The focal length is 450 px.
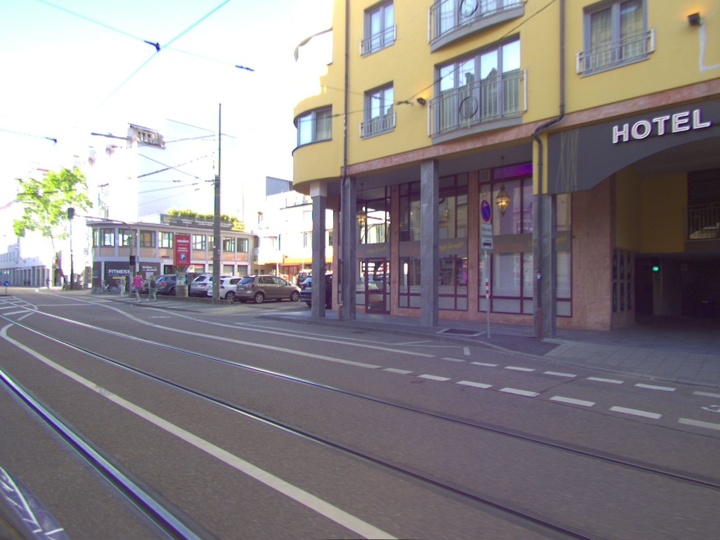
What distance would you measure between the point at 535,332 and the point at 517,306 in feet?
8.45

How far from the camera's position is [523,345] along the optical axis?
10.3 m

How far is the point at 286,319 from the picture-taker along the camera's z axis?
17.0 metres

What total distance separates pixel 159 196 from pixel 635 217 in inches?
1931

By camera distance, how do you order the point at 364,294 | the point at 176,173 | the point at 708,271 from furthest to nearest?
the point at 176,173 → the point at 708,271 → the point at 364,294

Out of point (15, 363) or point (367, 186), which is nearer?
point (15, 363)

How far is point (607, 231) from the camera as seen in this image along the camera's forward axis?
40.8 feet

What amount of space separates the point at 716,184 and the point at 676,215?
4.69 metres

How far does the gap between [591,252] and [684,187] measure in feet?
16.4

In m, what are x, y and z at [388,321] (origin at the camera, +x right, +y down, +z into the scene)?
(0.95, 1.69, 14.98)

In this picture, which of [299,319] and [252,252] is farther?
[252,252]

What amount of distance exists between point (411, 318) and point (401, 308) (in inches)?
30.7

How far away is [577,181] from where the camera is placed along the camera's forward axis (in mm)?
10375

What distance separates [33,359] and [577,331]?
513 inches

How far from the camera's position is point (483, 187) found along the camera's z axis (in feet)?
50.0

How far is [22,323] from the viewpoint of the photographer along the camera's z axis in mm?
15930

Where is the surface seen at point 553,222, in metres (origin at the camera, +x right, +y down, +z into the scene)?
(4.76, -1.12, 10.87)

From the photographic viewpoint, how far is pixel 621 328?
12.7 m

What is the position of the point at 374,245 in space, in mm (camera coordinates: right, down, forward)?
(594, -966, 18532)

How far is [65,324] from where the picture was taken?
15678 mm

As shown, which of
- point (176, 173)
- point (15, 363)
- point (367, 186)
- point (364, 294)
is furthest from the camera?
point (176, 173)

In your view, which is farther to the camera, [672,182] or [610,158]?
[672,182]

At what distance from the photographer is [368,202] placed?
18.6 m
